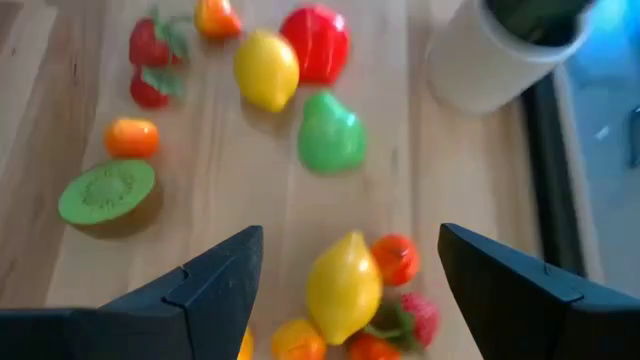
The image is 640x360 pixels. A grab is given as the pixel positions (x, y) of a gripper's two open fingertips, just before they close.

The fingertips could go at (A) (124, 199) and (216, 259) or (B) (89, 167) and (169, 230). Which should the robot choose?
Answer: B

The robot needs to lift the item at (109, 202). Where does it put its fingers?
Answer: [[93, 255], [157, 151]]

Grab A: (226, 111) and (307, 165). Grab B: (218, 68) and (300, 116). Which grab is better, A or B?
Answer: B

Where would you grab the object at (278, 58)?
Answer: [[220, 84], [311, 80]]

